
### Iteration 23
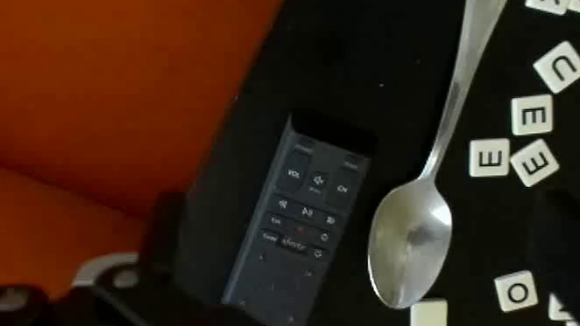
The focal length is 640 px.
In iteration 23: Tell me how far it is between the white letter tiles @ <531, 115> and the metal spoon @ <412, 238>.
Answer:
8.5 cm

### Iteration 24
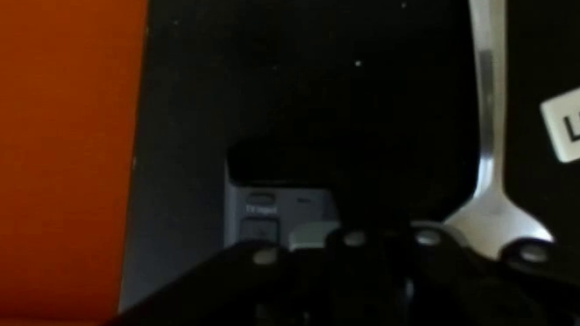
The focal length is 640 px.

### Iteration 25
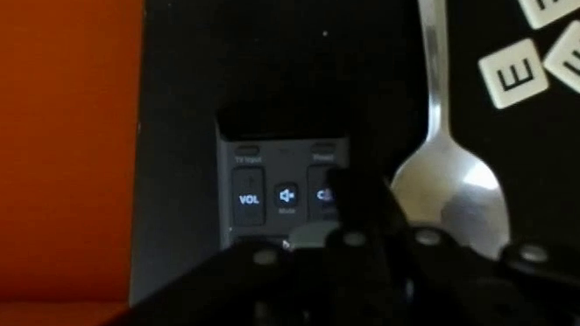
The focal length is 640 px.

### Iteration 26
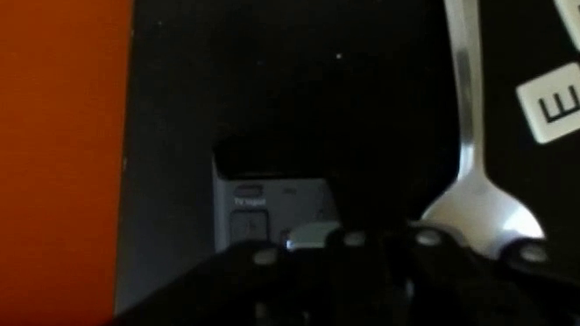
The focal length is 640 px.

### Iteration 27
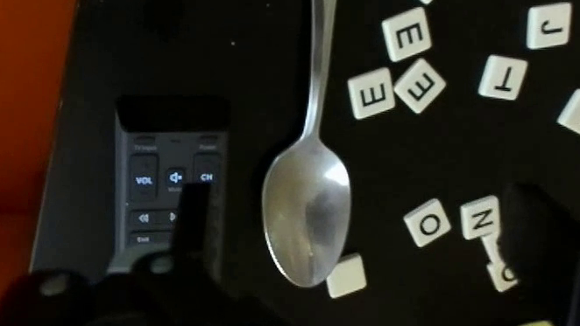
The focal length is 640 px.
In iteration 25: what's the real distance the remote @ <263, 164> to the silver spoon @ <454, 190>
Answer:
6.8 cm or so.
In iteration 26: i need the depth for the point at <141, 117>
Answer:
I'd estimate 19.4 cm.
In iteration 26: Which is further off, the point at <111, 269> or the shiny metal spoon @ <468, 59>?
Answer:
The point at <111, 269> is more distant.
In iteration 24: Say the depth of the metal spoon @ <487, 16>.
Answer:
18.3 cm from the camera.
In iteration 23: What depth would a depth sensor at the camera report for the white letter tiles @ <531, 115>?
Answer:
Around 32.9 cm.
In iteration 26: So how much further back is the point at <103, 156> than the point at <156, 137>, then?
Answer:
My estimate is 42.9 cm.
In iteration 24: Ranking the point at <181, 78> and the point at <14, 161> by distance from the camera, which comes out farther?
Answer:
The farther one is the point at <14, 161>.
